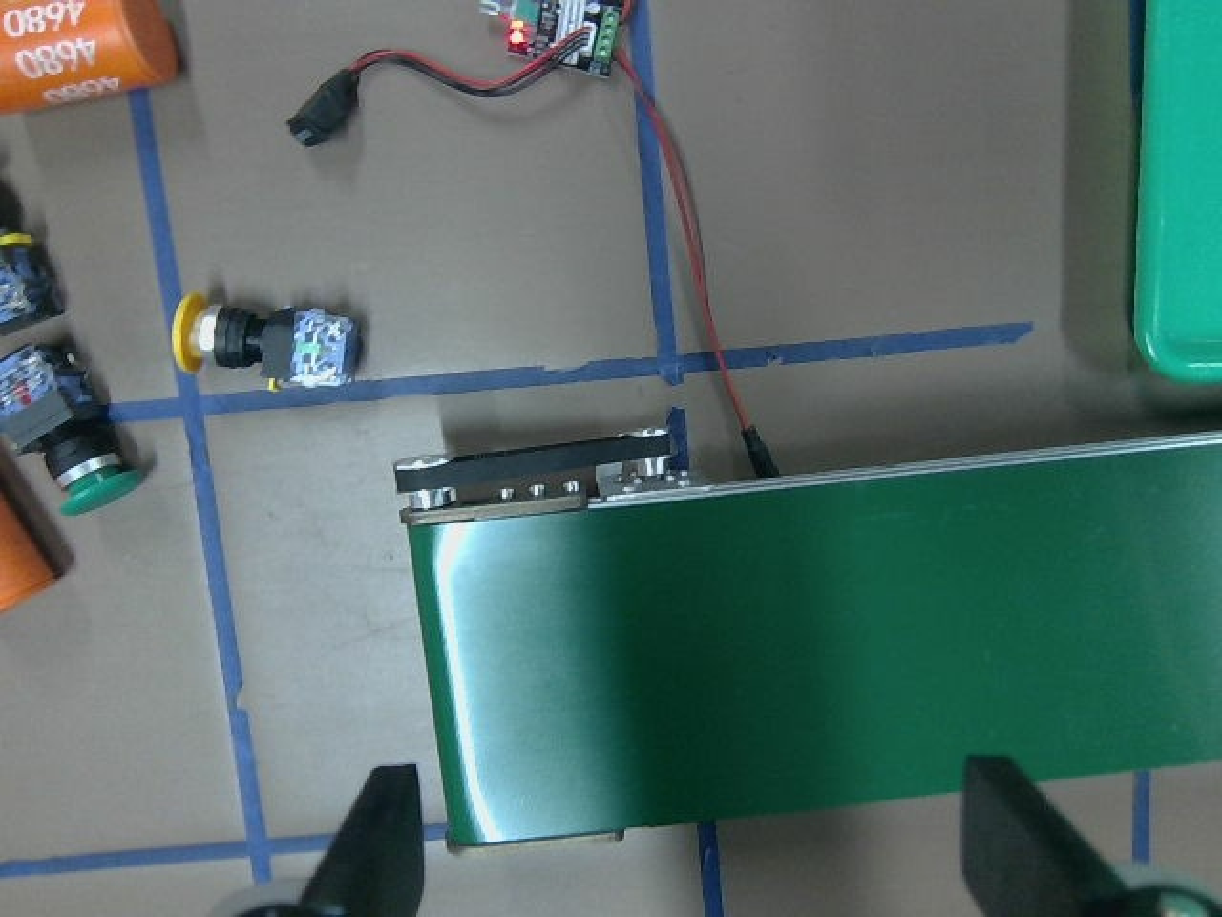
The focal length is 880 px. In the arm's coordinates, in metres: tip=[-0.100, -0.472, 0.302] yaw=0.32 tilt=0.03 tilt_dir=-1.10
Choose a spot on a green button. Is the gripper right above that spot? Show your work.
Green button: at (67, 447)
Where the gripper would land: (642, 519)
Error right in the picture ≈ -0.287 m
Error up in the picture ≈ 0.027 m
Picture right, in the arm's axes = (cos(yaw), sin(yaw)) = (cos(0.32), sin(0.32)) = (0.949, 0.315)
Picture up, in the arm's axes = (-sin(yaw), cos(yaw)) = (-0.315, 0.949)
Move = error right · picture right + error up · picture up = -0.287 · (0.949, 0.315) + 0.027 · (-0.315, 0.949) = (-0.281, -0.065) m
Target = tip + move = (-0.100, -0.472) + (-0.281, -0.065) = (-0.381, -0.537) m
Length of the move = √((-0.281)² + (-0.065)²) = 0.288 m
Lined up (within 0.02 m)? 0.288 ≥ 0.02, so no
